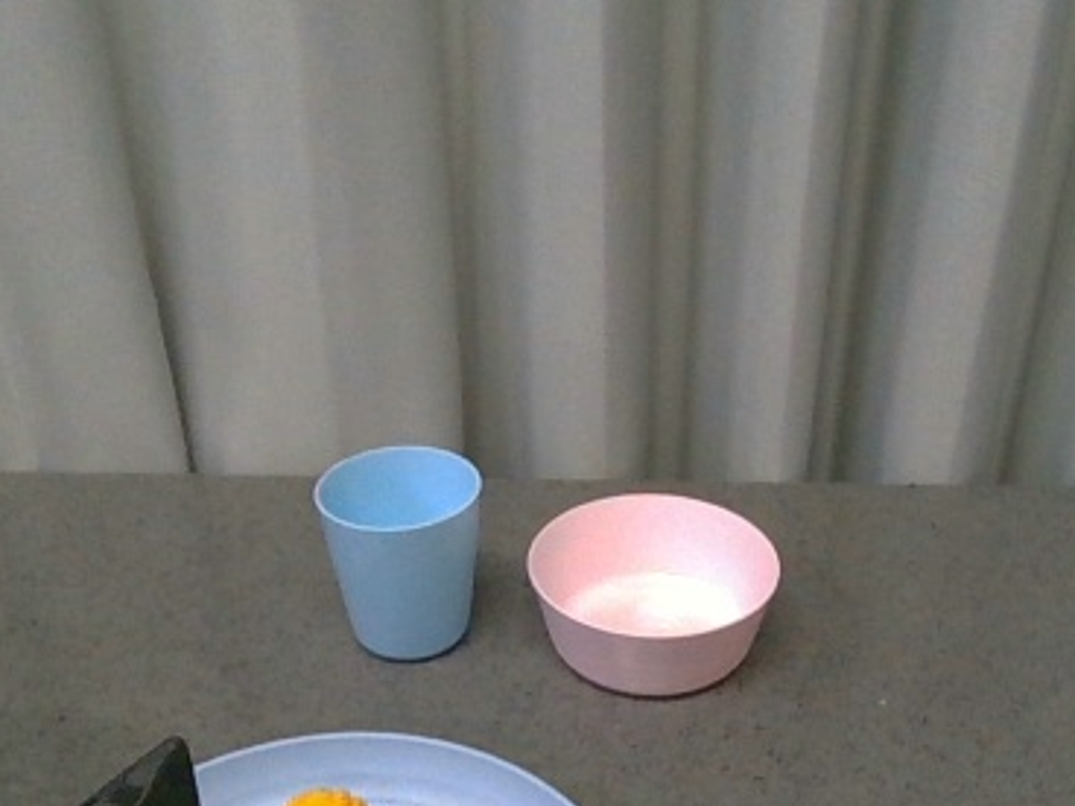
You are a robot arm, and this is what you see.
Input: From this photo, how wide is the pale blue cup? Report lengths in metres. Roughly is fine. Digits only.
Output: 0.07
Input: What is the length of the pale blue cup at its widest or tallest, whichever is longer? Report lengths in metres. Roughly is fine. Digits only.
Output: 0.11
Input: Please tell me the depth of the pink bowl as seen from the camera. Report lengths in metres. Roughly is fine. Digits only.
Output: 0.61
